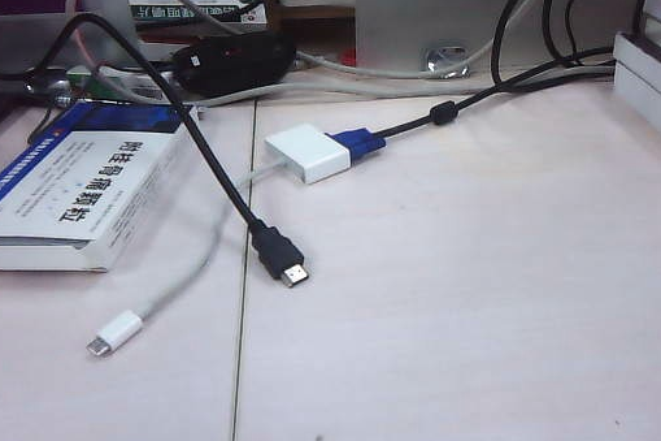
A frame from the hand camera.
Edge to edge, the black HDMI plug seen at 279,258 spans 21 mm.
Measured point to point, the black HDMI plug seen at 279,258 and the blue-and-white box seen at 65,186 are 155 mm apart.
The black HDMI plug seen at 279,258 lies at roughly 331 mm from the camera.
